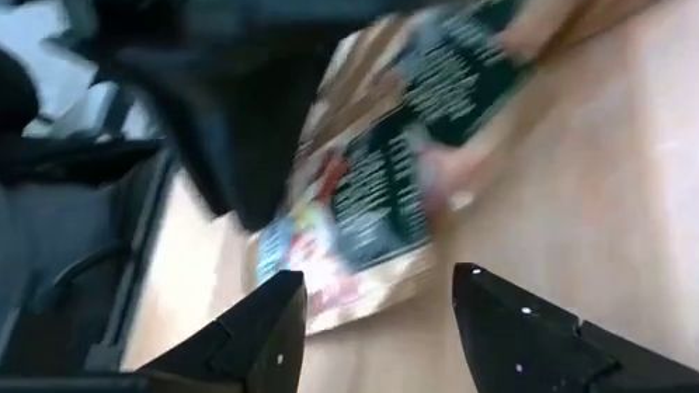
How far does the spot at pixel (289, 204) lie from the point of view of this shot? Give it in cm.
15.1 centimetres
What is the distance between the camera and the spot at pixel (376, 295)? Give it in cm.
12.0 centimetres
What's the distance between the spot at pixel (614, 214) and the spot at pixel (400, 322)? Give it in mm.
55 millimetres
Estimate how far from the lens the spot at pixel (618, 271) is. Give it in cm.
9.4 centimetres
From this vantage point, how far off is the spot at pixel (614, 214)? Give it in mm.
99 millimetres
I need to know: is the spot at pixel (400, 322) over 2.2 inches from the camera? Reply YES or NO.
YES
